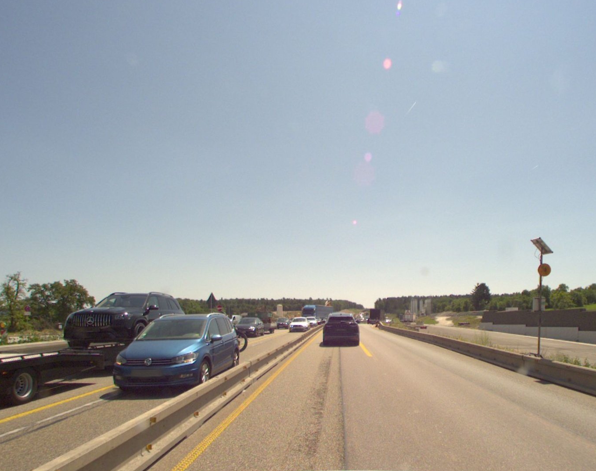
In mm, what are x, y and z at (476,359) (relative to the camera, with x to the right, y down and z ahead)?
(6384, 4273, 14115)

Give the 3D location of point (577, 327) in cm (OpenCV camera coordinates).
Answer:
(4492, 1422, 6308)

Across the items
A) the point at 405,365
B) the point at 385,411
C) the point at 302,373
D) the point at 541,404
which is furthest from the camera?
the point at 405,365

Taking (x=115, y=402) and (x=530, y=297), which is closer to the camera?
(x=115, y=402)

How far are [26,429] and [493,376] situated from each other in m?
9.62

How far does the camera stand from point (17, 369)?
25.6ft

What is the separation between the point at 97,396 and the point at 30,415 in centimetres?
156

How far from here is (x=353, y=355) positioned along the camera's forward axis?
15233 millimetres

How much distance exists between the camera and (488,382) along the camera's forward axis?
8.90 metres

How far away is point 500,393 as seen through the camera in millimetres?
7577

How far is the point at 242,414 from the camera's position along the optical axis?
633 centimetres

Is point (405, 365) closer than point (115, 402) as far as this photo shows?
No

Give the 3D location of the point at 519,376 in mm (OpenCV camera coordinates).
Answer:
(5599, 3455, 9829)

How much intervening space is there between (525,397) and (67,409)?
8189mm

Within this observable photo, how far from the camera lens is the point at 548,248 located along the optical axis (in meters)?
11.1

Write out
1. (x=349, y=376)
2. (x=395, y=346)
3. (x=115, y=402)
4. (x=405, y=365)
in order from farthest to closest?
(x=395, y=346) → (x=405, y=365) → (x=349, y=376) → (x=115, y=402)

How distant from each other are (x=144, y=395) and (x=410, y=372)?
641 centimetres

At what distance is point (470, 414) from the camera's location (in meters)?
5.94

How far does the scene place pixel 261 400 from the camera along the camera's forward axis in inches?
289

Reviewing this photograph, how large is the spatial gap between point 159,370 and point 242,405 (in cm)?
256

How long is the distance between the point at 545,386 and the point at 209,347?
751 centimetres

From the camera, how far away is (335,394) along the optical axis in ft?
25.2

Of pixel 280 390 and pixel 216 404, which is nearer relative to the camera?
pixel 216 404
